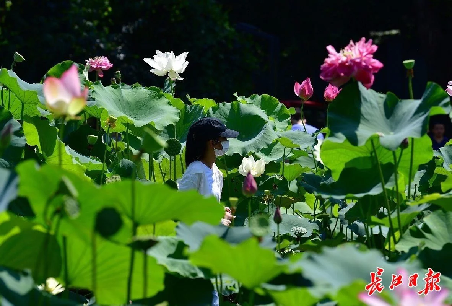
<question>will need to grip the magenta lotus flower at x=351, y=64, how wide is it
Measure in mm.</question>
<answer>224 millimeters</answer>
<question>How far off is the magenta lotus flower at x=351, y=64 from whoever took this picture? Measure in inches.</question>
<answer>137.3 inches</answer>
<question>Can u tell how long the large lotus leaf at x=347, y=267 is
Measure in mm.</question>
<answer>403 millimeters</answer>
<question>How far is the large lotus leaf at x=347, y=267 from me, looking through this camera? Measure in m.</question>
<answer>2.951 meters</answer>
